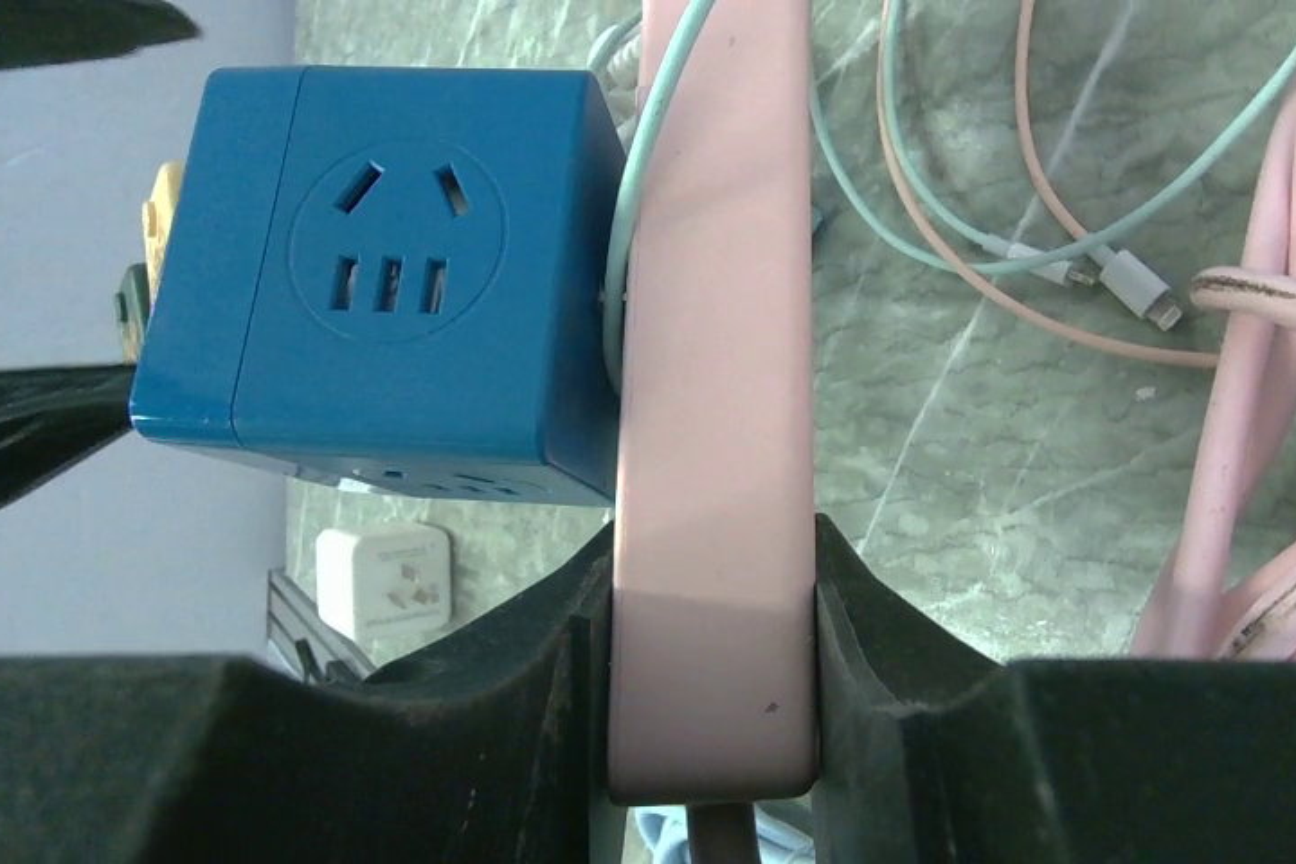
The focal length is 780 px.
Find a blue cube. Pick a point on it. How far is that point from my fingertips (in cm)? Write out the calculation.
Where the fingertips would meet: pixel (725, 527), depth ≈ 14.9 cm
Blue cube: pixel (373, 355), depth ≈ 10.4 cm
Forward = object depth − fingertip depth = 10.4 − 14.9 = -4.5 cm
Right of the fingertips ≈ -4.5 cm
Down from the fingertips ≈ -2.8 cm
Distance = √(forward² + right² + down²) = √((-4.5)² + (-4.5)² + (-2.8)²) = 7.0 cm
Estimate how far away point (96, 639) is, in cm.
64.9
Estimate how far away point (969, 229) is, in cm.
21.2
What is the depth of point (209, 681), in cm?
3.5
